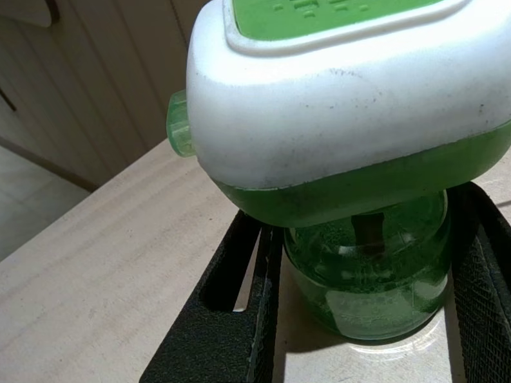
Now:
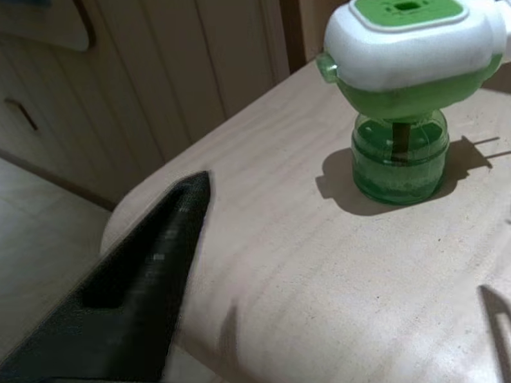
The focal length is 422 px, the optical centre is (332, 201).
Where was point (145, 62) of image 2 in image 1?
[114, 40]
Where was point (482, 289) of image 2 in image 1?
out of view
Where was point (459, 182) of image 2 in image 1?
hidden
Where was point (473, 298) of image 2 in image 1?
out of view
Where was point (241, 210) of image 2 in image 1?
[120, 342]
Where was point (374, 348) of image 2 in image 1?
out of view
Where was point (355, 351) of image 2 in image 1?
out of view
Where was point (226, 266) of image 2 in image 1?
out of view
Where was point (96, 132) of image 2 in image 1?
[74, 116]
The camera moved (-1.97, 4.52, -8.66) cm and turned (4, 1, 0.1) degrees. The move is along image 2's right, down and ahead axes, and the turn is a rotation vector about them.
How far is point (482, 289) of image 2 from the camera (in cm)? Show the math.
Match in image 1: out of view, so can't triangulate
Estimated depth: about 16.2 cm
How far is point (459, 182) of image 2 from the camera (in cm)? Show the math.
Match in image 1: hidden, so can't triangulate
Estimated depth: about 20.7 cm
